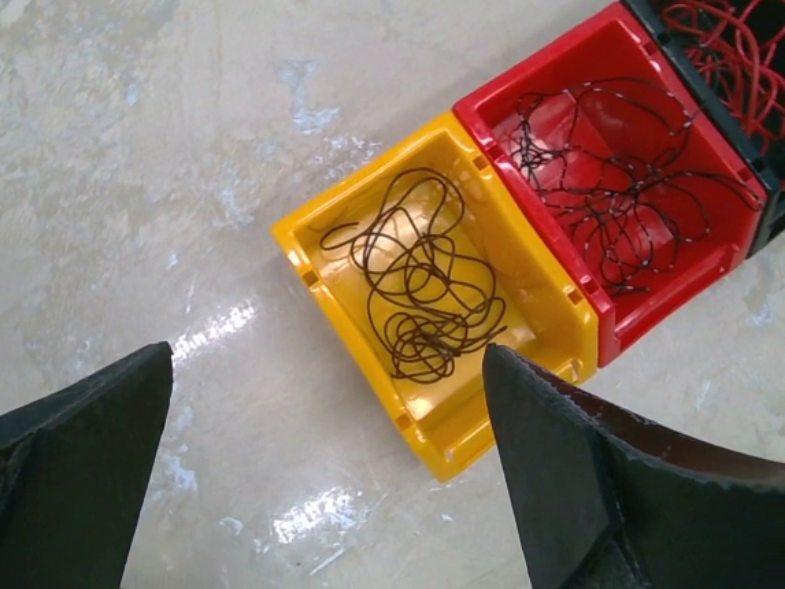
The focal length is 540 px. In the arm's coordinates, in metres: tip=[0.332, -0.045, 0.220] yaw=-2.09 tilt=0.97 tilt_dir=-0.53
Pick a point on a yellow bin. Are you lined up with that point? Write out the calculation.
Yellow bin: pixel (443, 418)
Where the gripper would land if it went straight down: (335, 341)
Error right in the picture ≈ 0.069 m
Error up in the picture ≈ -0.048 m
Picture right, in the arm's axes = (cos(yaw), sin(yaw)) = (cos(-2.09), sin(-2.09)) = (-0.496, -0.868)
Picture up, in the arm's axes = (-sin(yaw), cos(yaw)) = (0.868, -0.496)
Move = error right · picture right + error up · picture up = 0.069 · (-0.496, -0.868) + (-0.048) · (0.868, -0.496) = (-0.076, -0.036) m
Goal = tip + move = (0.332, -0.045) + (-0.076, -0.036) = (0.256, -0.081) m
Distance to move = √((-0.076)² + (-0.036)²) = 0.084 m
Lined up (within 0.02 m)? 0.084 ≥ 0.02, so no
